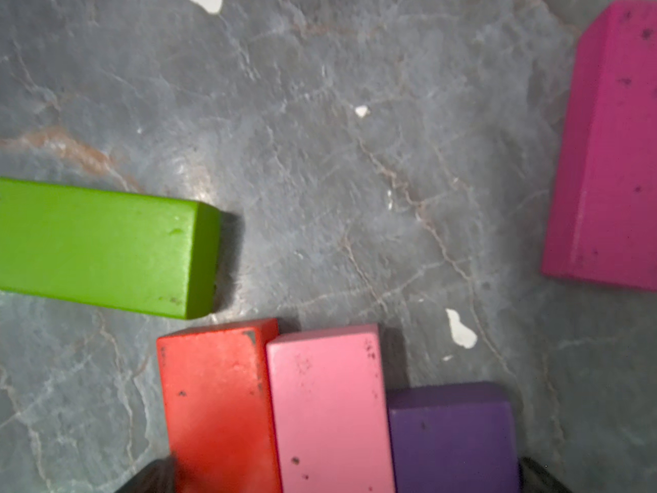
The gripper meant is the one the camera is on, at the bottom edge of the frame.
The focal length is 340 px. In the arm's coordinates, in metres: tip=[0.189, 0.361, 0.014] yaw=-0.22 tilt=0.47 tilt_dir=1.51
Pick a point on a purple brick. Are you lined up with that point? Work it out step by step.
Purple brick: pixel (452, 479)
Spot straight below the gripper: (345, 476)
Error right in the image ≈ 0.027 m
Error up in the image ≈ 0.005 m
Image right, in the arm's axes = (cos(yaw), sin(yaw)) = (cos(-0.22), sin(-0.22)) = (0.976, -0.218)
Image up, in the arm's axes = (-sin(yaw), cos(yaw)) = (0.218, 0.976)
Move = error right × image right + error up × image up = 0.027 × (0.976, -0.218) + 0.005 × (0.218, 0.976) = (0.027, -0.001) m
New position = tip + move = (0.189, 0.361) + (0.027, -0.001) = (0.216, 0.360) m
Distance to move = √(0.027² + (-0.001)²) = 0.027 m
Lined up (within 0.02 m)? 0.027 ≥ 0.02, so no
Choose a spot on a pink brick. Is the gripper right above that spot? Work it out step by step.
Pink brick: pixel (329, 441)
Spot straight below the gripper: (345, 476)
Error right in the image ≈ -0.003 m
Error up in the image ≈ 0.014 m
Image right, in the arm's axes = (cos(yaw), sin(yaw)) = (cos(-0.22), sin(-0.22)) = (0.976, -0.218)
Image up, in the arm's axes = (-sin(yaw), cos(yaw)) = (0.218, 0.976)
Move = error right × image right + error up × image up = -0.003 × (0.976, -0.218) + 0.014 × (0.218, 0.976) = (0.000, 0.014) m
New position = tip + move = (0.189, 0.361) + (0.000, 0.014) = (0.189, 0.375) m
Distance to move = √(0.000² + 0.014²) = 0.014 m
Lined up (within 0.02 m)? 0.014 < 0.02, so yes
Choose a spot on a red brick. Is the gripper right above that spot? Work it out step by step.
Red brick: pixel (223, 441)
Spot straight below the gripper: (345, 476)
Error right in the image ≈ -0.030 m
Error up in the image ≈ 0.012 m
Image right, in the arm's axes = (cos(yaw), sin(yaw)) = (cos(-0.22), sin(-0.22)) = (0.976, -0.218)
Image up, in the arm's axes = (-sin(yaw), cos(yaw)) = (0.218, 0.976)
Move = error right × image right + error up × image up = -0.030 × (0.976, -0.218) + 0.012 × (0.218, 0.976) = (-0.027, 0.018) m
New position = tip + move = (0.189, 0.361) + (-0.027, 0.018) = (0.162, 0.379) m
Distance to move = √((-0.027)² + 0.018²) = 0.032 m
Lined up (within 0.02 m)? 0.032 ≥ 0.02, so no
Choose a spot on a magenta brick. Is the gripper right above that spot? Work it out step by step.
Magenta brick: pixel (637, 145)
Spot straight below the gripper: (345, 476)
Error right in the image ≈ 0.067 m
Error up in the image ≈ 0.080 m
Image right, in the arm's axes = (cos(yaw), sin(yaw)) = (cos(-0.22), sin(-0.22)) = (0.976, -0.218)
Image up, in the arm's axes = (-sin(yaw), cos(yaw)) = (0.218, 0.976)
Move = error right × image right + error up × image up = 0.067 × (0.976, -0.218) + 0.080 × (0.218, 0.976) = (0.083, 0.063) m
New position = tip + move = (0.189, 0.361) + (0.083, 0.063) = (0.272, 0.424) m
Distance to move = √(0.083² + 0.063²) = 0.104 m
Lined up (within 0.02 m)? 0.104 ≥ 0.02, so no
